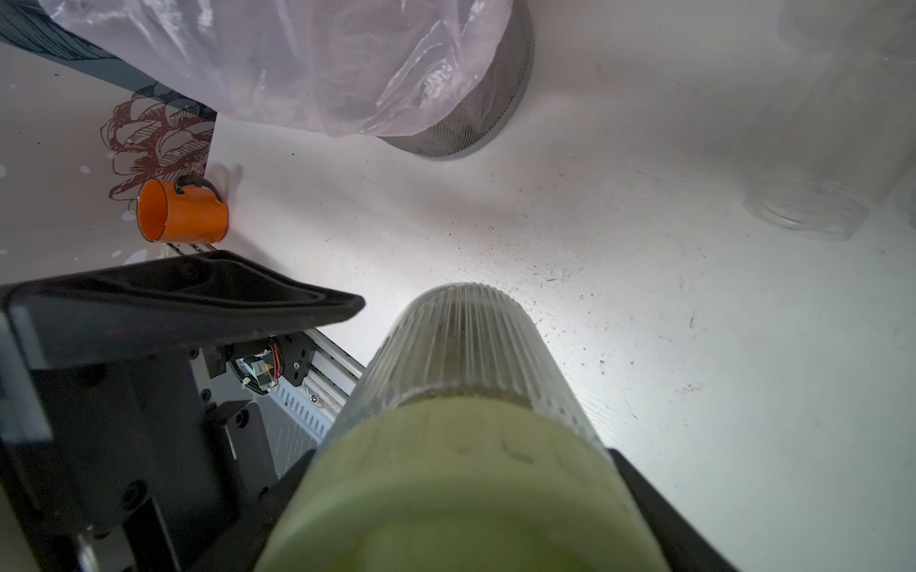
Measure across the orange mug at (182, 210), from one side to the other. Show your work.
Real size ≈ 9.4 cm
Edges: (182, 176), (182, 243)
Size in the image = 243 − 176 = 67 px
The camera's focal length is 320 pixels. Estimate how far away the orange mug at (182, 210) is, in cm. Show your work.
Depth = focal length × real size ÷ size in the image = 320 × 9.4 ÷ 67 = 44.9 cm
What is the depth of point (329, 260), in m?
0.45
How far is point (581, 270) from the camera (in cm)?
31.2
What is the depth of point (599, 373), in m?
0.31
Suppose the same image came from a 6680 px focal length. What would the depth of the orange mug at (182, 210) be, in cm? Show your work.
Depth = focal length × real size ÷ size in the image = 6680 × 9.4 ÷ 67 = 937.2 cm
